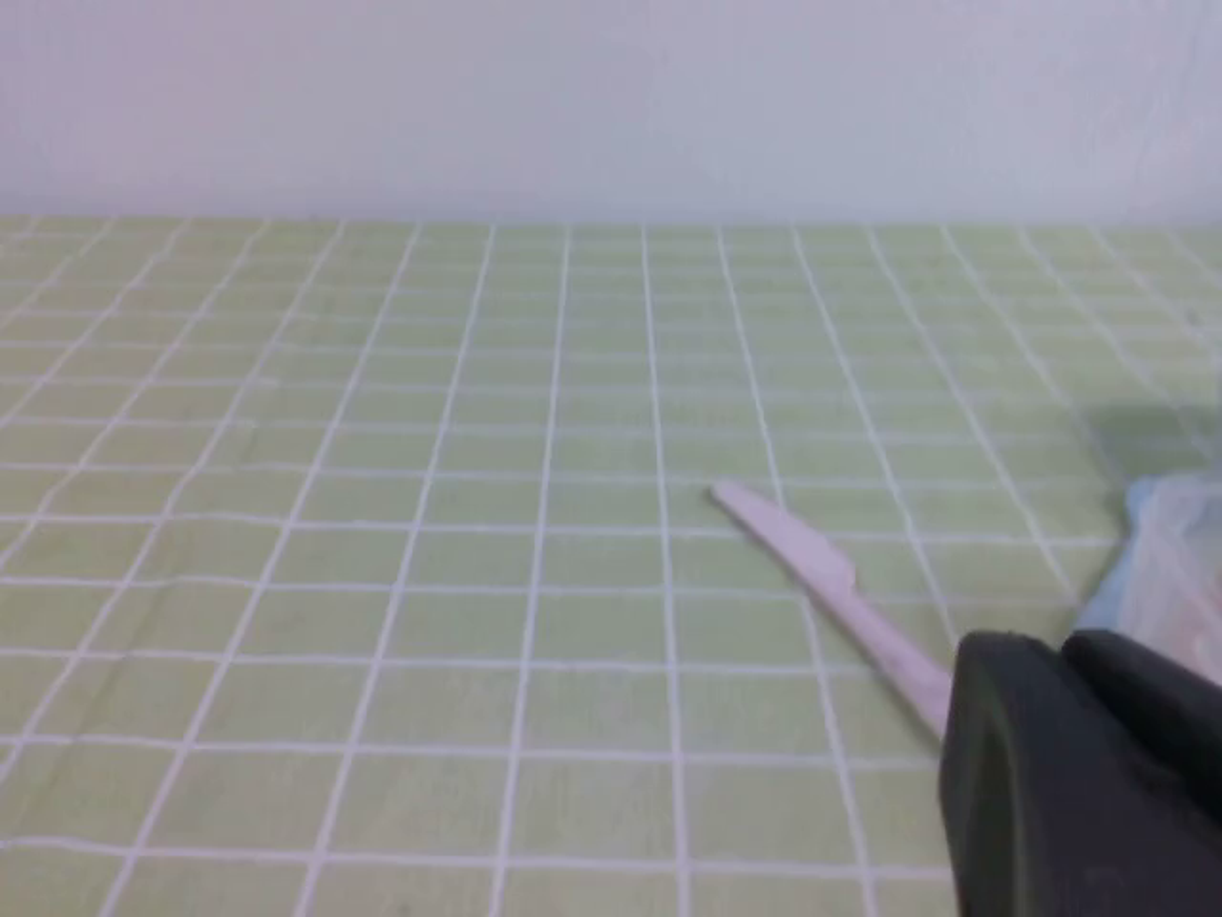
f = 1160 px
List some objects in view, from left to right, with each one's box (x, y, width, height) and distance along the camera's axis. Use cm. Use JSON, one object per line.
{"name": "pink toothbrush", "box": [710, 481, 241, 260], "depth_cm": 42.3}
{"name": "light blue object", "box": [1075, 478, 86, 152], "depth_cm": 39.7}
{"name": "clear plastic bag", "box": [1117, 472, 105, 212], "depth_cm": 32.9}

